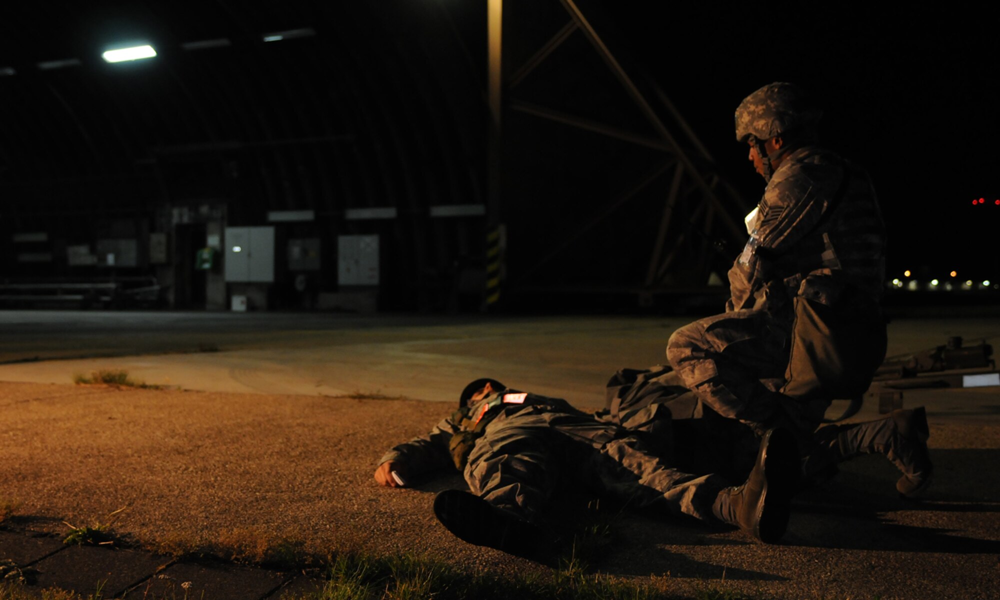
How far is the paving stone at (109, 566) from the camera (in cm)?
219.3
